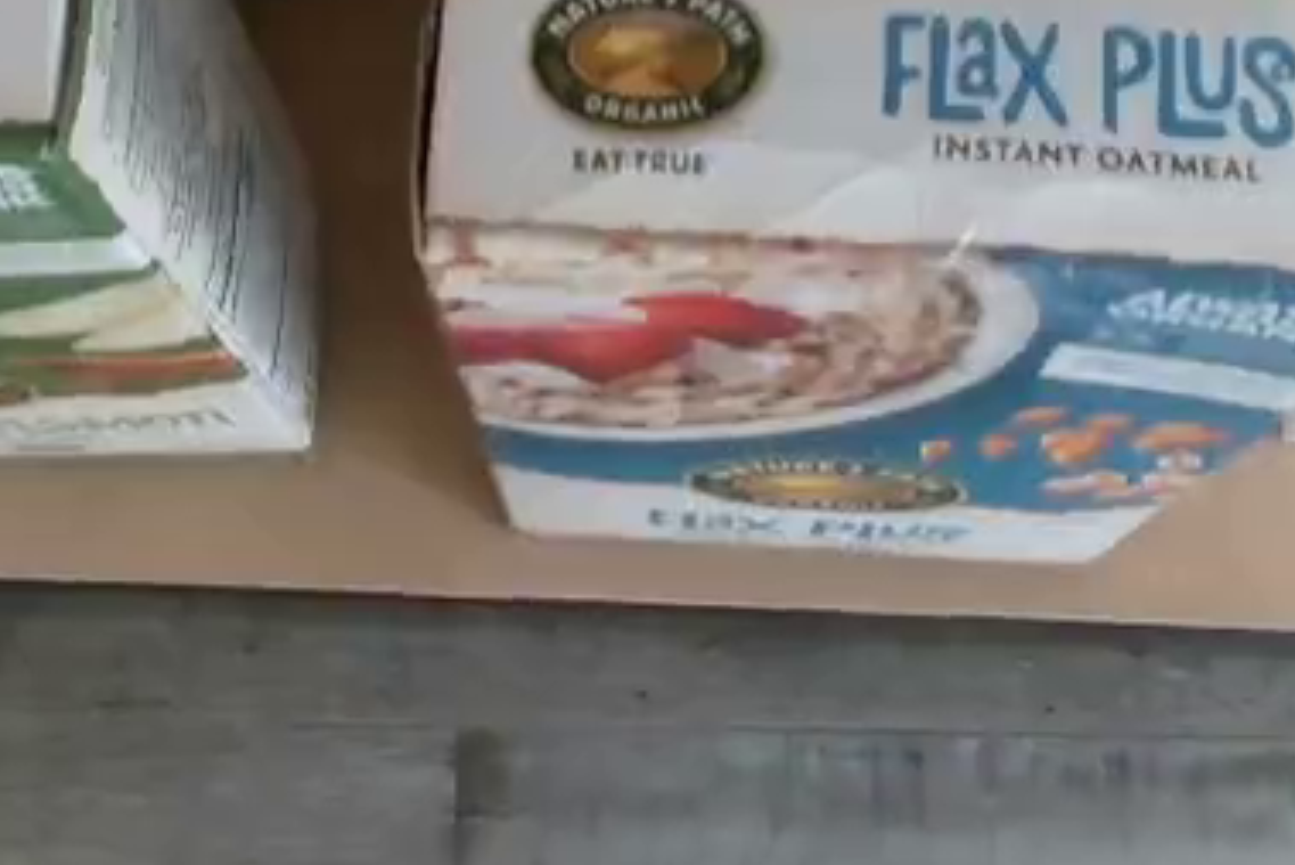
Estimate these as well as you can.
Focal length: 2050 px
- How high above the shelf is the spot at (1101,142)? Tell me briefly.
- Relative to the shelf, the height of the spot at (1101,142) is 20.8cm.
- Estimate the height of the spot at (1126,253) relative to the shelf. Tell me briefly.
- Measured up from the shelf, the spot at (1126,253) is at 20.7cm.
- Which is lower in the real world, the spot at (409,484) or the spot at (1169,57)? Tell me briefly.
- The one that's lower is the spot at (409,484).
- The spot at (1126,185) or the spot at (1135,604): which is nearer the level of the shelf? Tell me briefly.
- Of the spot at (1126,185) and the spot at (1135,604), the spot at (1135,604) is lower.
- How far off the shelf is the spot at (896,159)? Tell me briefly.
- The spot at (896,159) is 20.8cm above the shelf.
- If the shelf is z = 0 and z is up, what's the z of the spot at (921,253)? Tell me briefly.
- Relative to the shelf, the height of the spot at (921,253) is 20.4cm.
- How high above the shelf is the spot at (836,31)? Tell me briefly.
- The spot at (836,31) is 20.7cm above the shelf.
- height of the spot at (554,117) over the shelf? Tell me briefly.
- Measured up from the shelf, the spot at (554,117) is at 20.5cm.
